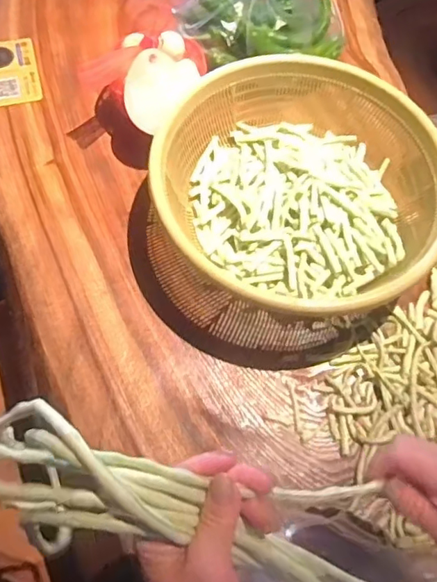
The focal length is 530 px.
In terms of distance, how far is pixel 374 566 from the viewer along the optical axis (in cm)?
53.0

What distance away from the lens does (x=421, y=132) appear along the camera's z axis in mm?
589

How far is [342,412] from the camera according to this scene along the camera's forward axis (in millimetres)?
581

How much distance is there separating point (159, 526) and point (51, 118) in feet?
1.89

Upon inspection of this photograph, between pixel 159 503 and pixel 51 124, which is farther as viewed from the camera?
pixel 51 124

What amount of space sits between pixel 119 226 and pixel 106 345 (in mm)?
150

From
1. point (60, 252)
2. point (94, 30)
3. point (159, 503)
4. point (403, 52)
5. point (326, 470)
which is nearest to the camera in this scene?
point (159, 503)

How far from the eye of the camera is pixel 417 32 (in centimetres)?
116.8

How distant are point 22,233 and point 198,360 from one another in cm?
26.3

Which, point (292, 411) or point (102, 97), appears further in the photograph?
point (102, 97)

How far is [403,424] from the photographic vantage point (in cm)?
57.7

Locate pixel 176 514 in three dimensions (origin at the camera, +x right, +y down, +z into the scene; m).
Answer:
(-0.025, 0.127, 0.320)

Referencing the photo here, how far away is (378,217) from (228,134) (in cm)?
21.2

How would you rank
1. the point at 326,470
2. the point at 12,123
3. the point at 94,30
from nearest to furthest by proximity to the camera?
the point at 326,470 → the point at 12,123 → the point at 94,30

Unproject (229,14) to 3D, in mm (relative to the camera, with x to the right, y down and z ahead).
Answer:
(15, -373, 684)

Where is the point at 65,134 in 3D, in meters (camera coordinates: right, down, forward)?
(-0.207, -0.212, 0.693)

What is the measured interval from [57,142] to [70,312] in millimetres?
244

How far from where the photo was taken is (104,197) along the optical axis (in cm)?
66.2

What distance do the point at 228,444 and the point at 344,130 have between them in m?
0.45

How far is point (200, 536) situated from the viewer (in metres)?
0.32

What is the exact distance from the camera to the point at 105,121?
27.90 inches

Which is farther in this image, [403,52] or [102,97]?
[403,52]

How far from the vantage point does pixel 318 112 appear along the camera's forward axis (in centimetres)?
73.3
